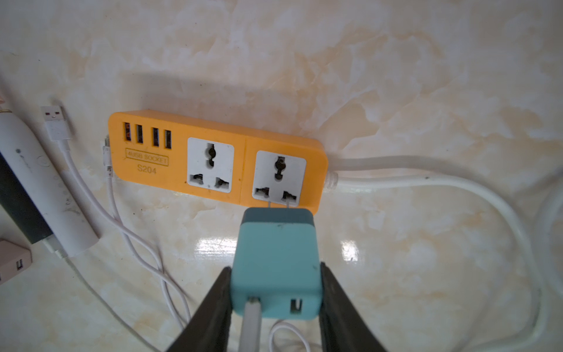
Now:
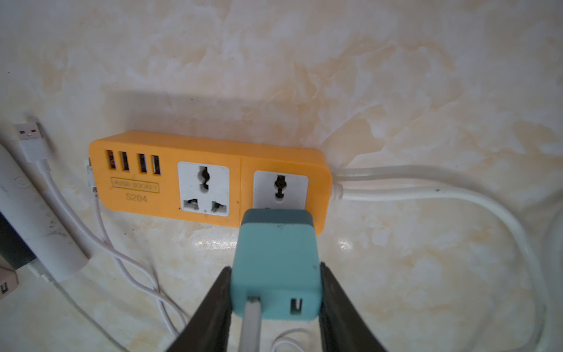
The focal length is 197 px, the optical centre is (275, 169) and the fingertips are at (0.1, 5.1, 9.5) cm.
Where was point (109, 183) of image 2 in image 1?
[123, 154]
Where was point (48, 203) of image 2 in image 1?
[65, 183]
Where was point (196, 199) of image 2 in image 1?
[202, 174]
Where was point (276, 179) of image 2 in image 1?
[277, 160]
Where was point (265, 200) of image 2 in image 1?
[265, 179]
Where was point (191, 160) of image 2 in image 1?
[200, 137]
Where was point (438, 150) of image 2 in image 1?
[430, 135]
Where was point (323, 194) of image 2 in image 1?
[319, 176]
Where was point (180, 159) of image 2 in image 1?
[190, 135]
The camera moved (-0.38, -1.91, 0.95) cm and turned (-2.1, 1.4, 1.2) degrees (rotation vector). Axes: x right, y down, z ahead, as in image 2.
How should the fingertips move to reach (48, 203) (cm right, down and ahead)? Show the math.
In image 1: (65, 183)
Lens distortion: small
Without the rotation = (65, 183) rotated by (2.1, -1.4, -1.2) degrees = (55, 181)
Disparity in y = 181 − 203 = -22 px
Pixels from centre = 181 − 169 = 12 px
Depth = (focal length × move down − pixels from centre × move ahead) ÷ disparity = (197 × (-1.91) − 12 × 0.95) ÷ (-22) = (-376.27 − 11.4) ÷ (-22) = -387.67 ÷ (-22) = 17.6 cm
Right of the camera = (x − centre x) × depth ÷ focal length = (48 − 275) × 17.6 ÷ 197 = -20.3 cm
Down from the camera = (y − centre y) × depth ÷ focal length = (203 − 169) × 17.6 ÷ 197 = 3.0 cm
From the fingertips = (right, down, depth) − fingertips = (-20.3, 3.0, 17.6) − (0.1, 5.1, 9.5) = (-20.4, -2.1, 8.1) cm
If I closed now, would that point be between the fingertips? no
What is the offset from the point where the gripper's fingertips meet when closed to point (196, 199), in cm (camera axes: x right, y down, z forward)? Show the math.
In image 1: (202, 174)
Lens distortion: small, but non-square pixels can throw off triangulation
Estimated depth ≈ 13.8 cm
Right of the camera = (x − centre x) × depth ÷ focal length = (196 − 275) × 13.8 ÷ 197 = -5.5 cm
Down from the camera = (y − centre y) × depth ÷ focal length = (199 − 169) × 13.8 ÷ 197 = 2.1 cm
From the fingertips = (right, down, depth) − fingertips = (-5.5, 2.1, 13.8) − (0.1, 5.1, 9.5) = (-5.6, -3.0, 4.3) cm
If I closed now, would that point be between the fingertips? no
